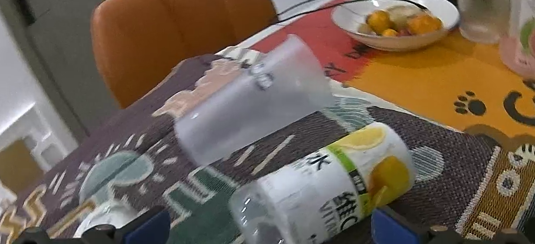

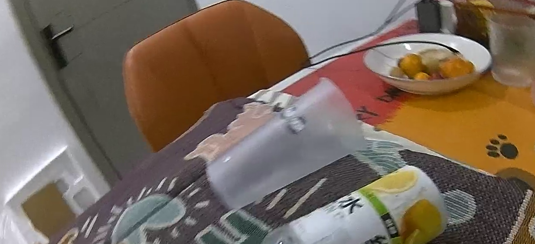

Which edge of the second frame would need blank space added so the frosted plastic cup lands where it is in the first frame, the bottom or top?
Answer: bottom
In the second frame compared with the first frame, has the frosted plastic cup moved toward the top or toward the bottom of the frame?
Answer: toward the bottom
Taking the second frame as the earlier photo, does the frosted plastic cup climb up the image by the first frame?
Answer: yes
